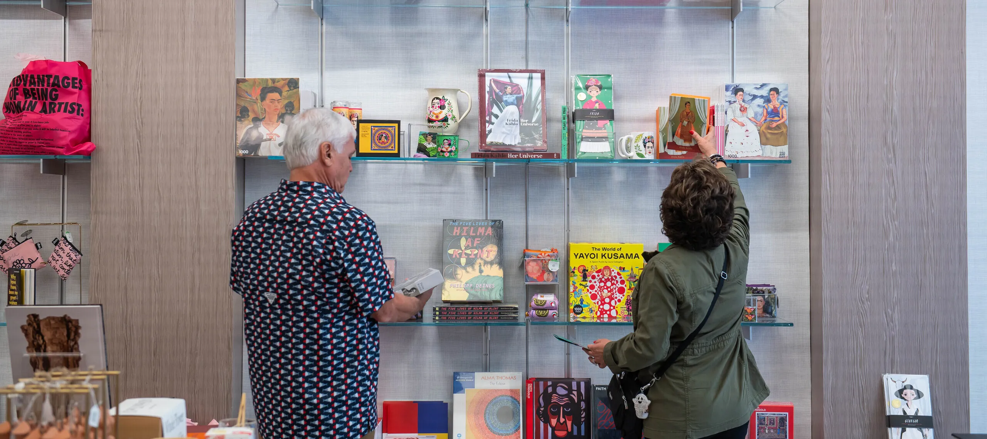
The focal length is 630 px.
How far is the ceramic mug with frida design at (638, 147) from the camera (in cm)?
266.8
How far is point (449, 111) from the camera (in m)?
2.68
